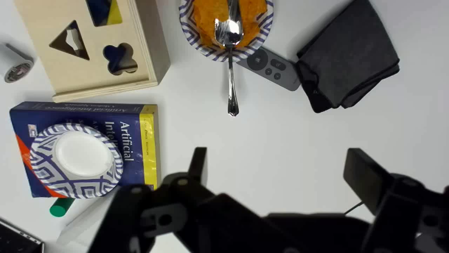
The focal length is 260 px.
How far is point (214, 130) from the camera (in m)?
0.533
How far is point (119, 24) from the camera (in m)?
0.316
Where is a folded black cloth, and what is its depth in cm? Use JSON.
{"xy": [354, 53], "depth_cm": 47.0}
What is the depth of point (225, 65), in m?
0.477
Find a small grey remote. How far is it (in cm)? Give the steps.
Pixel: (273, 69)
Endpoints: (266, 78), (278, 55)
Apparent size = √((278 − 266)² + (78 − 55)²) = 26 px
Physical size ≈ 4.8 cm
Distance = focal length × physical size / apparent size = 260 × 4.8 / 26 = 48.0 cm
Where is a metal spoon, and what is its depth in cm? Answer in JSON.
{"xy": [231, 84], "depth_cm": 45.5}
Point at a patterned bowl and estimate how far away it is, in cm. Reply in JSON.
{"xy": [187, 26], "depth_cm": 41.1}
